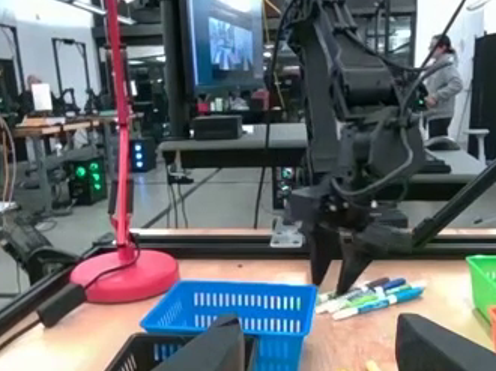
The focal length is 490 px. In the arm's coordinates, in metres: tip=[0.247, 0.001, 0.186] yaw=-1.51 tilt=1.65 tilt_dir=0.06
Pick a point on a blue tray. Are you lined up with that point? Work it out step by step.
Blue tray: at (272, 307)
Going straight down, the gripper lands: below the picture
Gap right in the picture ≈ -0.015 m
Gap up in the picture ≈ 0.386 m
Picture right, in the arm's axes = (cos(yaw), sin(yaw)) = (cos(-1.51), sin(-1.51)) = (0.061, -0.998)
Picture up, in the arm's axes = (-sin(yaw), cos(yaw)) = (0.998, 0.061)
Move = gap right · picture right + gap up · picture up = -0.015 · (0.061, -0.998) + 0.386 · (0.998, 0.061) = (0.384, 0.039) m
Target = tip + move = (0.247, 0.001) + (0.384, 0.039) = (0.631, 0.040) m
Distance to move = √(0.384² + 0.039²) = 0.386 m
Lined up (within 0.02 m)? 0.386 ≥ 0.02, so no
